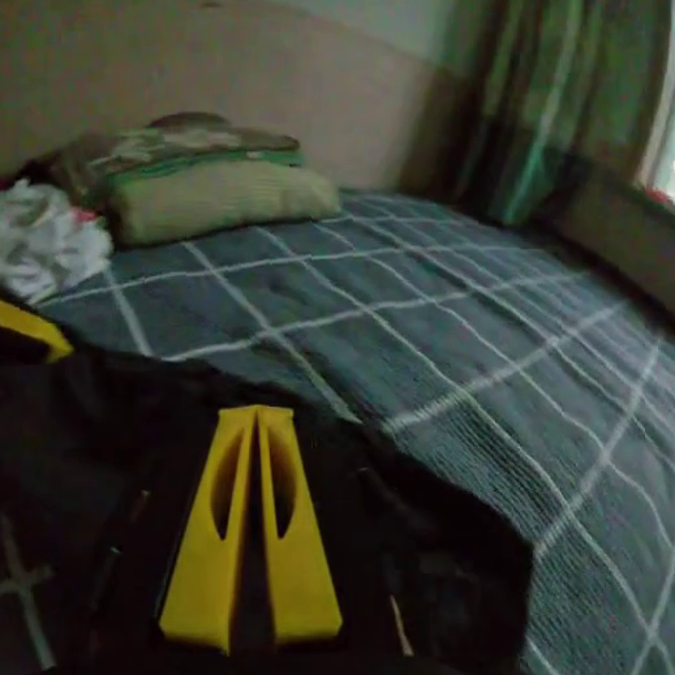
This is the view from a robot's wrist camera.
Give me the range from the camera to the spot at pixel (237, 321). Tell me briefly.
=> Estimated at 46.1 cm.
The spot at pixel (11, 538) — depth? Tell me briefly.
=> The spot at pixel (11, 538) sits about 16.8 cm away.
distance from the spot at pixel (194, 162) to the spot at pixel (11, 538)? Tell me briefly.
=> Somewhere around 69.4 cm.
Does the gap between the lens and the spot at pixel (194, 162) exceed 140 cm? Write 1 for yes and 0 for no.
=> 0
